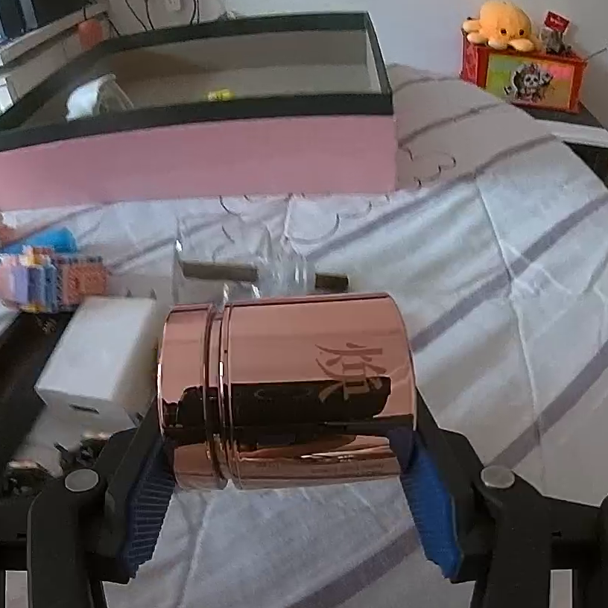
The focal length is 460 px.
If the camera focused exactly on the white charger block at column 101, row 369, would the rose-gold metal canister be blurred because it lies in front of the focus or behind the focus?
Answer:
in front of the focus
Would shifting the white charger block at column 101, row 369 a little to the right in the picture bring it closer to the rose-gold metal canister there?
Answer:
yes
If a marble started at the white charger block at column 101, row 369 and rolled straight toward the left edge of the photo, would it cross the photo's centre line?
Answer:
no
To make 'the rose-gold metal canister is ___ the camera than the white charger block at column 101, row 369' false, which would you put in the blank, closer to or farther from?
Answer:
farther from
